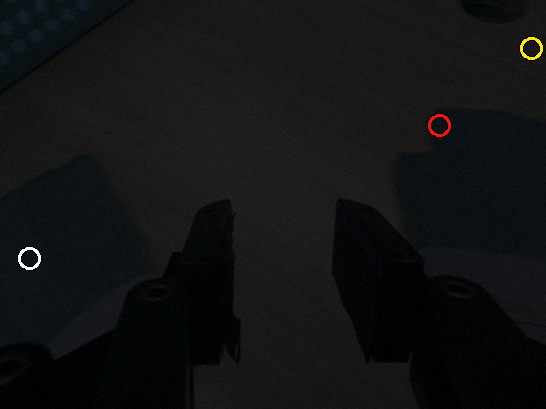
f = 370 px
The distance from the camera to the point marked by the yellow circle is 10.9 inches.
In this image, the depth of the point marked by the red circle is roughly 9.2 inches.
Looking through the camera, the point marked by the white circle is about 8.1 inches away.
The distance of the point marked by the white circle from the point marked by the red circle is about 10.2 inches.
